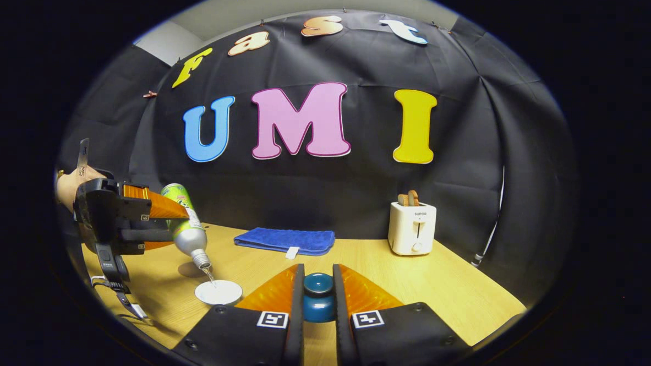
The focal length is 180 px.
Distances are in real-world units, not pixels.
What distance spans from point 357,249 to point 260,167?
517mm

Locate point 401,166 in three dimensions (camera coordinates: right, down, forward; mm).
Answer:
(277, -70, 597)

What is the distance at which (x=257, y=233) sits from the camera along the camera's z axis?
67.6 centimetres

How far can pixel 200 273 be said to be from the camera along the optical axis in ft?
1.050

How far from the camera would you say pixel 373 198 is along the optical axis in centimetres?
64.9

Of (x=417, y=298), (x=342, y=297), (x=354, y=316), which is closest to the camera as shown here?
(x=354, y=316)

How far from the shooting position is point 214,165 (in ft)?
2.330

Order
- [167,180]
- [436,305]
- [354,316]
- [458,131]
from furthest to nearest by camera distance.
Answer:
[167,180] > [458,131] > [436,305] > [354,316]

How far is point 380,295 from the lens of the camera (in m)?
0.084

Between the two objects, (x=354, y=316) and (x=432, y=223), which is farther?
(x=432, y=223)

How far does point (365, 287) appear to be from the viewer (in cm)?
9.7

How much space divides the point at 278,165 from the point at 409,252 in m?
0.580

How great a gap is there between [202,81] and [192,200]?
768 millimetres

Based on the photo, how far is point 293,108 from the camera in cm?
61.6

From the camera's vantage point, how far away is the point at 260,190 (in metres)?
0.704

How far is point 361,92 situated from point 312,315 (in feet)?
2.295

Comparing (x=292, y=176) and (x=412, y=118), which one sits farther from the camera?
(x=292, y=176)

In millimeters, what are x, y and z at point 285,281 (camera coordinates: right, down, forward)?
(-28, 80, 106)

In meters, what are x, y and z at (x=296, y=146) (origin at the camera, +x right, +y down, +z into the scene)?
(-0.108, -0.155, 0.646)

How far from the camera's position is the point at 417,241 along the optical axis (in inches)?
16.93

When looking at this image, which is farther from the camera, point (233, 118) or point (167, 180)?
point (167, 180)

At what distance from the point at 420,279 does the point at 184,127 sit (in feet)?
3.987

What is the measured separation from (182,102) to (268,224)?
37.45 inches
